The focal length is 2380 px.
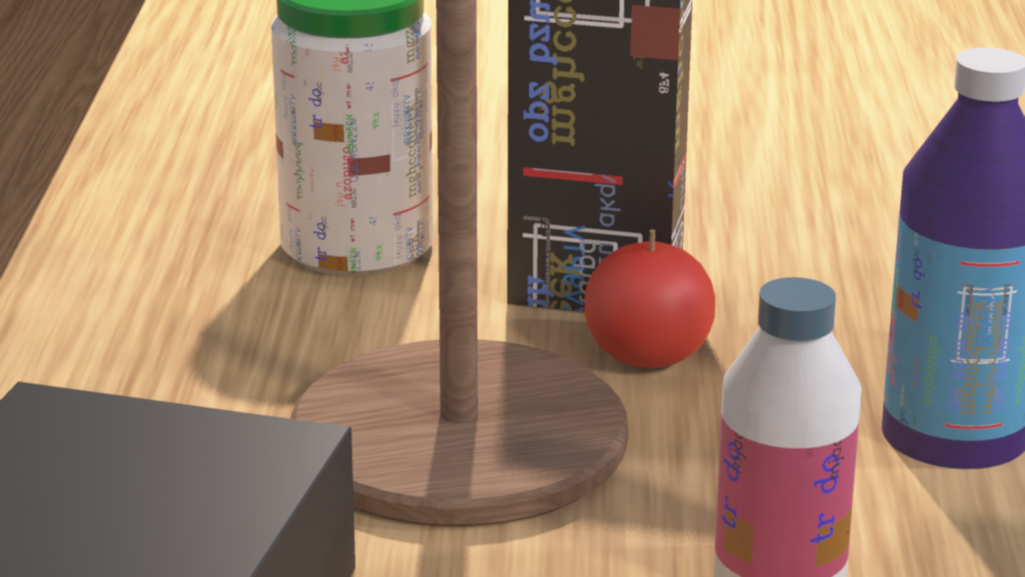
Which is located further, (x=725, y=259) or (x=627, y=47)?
(x=725, y=259)

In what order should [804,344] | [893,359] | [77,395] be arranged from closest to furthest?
[804,344] < [77,395] < [893,359]

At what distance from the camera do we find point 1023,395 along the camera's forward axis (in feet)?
3.51

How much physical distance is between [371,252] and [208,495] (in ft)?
1.11

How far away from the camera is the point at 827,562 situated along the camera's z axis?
37.92 inches

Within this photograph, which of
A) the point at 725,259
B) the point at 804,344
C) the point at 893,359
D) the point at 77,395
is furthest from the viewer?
the point at 725,259

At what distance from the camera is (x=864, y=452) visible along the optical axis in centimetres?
108.8

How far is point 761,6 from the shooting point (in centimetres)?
162.9

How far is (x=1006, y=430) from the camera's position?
1.07 metres

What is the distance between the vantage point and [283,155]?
1236 millimetres

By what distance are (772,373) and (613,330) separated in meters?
0.21

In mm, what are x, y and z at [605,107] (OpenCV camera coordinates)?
(45, -88, 1161)

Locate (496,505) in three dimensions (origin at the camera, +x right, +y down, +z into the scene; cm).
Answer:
(-0.7, 9.3, 102.4)

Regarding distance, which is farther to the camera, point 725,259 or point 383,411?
point 725,259

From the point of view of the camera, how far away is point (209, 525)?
900mm

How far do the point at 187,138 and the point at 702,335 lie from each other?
1.345 feet

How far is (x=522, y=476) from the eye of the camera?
1.04 metres

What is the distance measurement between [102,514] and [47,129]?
2.85 meters

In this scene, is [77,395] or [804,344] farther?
[77,395]

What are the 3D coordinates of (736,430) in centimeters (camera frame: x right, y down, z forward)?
(8.9, 5.6, 94.5)

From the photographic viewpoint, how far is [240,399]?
1.13 m

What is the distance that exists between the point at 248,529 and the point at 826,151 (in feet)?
1.98

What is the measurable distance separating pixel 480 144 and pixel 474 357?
35.7 centimetres
